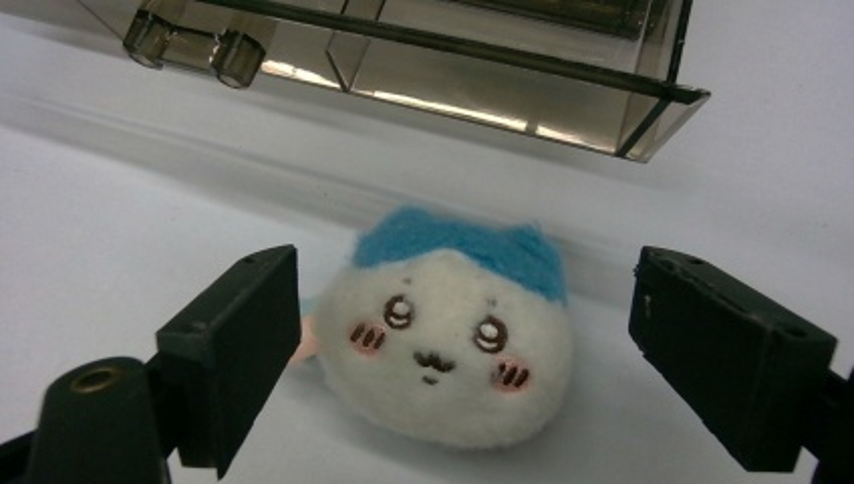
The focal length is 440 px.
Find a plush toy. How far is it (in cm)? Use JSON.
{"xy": [454, 333], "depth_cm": 9.3}
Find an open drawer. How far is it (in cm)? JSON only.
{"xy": [423, 61], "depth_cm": 9.2}
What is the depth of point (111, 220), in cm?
14.6
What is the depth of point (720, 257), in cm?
12.9
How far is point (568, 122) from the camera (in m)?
0.097
